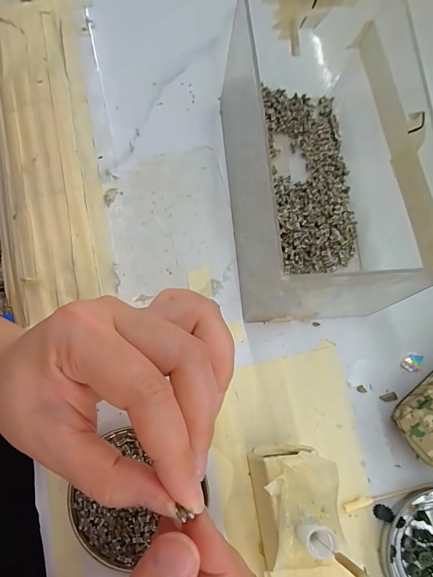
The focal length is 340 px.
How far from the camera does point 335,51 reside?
28.9cm

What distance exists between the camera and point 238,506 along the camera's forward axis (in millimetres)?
185

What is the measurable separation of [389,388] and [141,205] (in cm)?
20.6

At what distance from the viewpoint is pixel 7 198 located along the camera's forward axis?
0.240m

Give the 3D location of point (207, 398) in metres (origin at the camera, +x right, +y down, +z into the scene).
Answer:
(-0.004, 0.041, 0.119)

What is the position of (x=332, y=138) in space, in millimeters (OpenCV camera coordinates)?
(76, -98, 296)

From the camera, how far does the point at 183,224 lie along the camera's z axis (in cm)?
25.6

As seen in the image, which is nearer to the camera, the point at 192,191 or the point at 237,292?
the point at 237,292

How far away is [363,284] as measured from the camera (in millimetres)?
200

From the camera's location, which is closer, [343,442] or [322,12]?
[343,442]

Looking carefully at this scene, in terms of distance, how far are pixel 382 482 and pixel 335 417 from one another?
47mm

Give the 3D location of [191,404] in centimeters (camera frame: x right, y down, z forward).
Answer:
(-0.9, 4.2, 11.7)

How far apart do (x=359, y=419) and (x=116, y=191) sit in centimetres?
22.5

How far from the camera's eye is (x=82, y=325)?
11.6 centimetres

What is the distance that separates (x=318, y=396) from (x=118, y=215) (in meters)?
0.183

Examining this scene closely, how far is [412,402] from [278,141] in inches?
7.86

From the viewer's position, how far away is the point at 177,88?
0.986 ft

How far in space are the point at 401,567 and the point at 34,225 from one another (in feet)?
1.027

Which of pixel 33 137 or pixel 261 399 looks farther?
pixel 33 137

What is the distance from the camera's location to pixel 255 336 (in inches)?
9.15

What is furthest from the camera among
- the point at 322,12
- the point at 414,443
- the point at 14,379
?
the point at 322,12

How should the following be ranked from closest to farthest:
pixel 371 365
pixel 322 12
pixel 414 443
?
pixel 414 443, pixel 371 365, pixel 322 12

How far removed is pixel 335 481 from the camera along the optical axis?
16.6 cm
